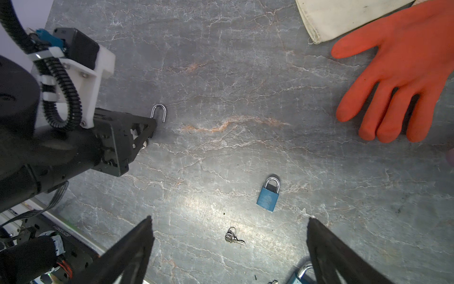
Prompt: In this photo, which way should my eyes move to go from the orange glove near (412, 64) to the padlock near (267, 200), left or right?
Response: Left.

Prompt: To shift a digital zoom from framing the orange glove to framing the small silver key near (230, 239), which horizontal direction must the view pan in the image, left or right?
Response: Left.

Prompt: If the image is covered over from the top downward, is the padlock hidden before the orange glove?
Response: No.

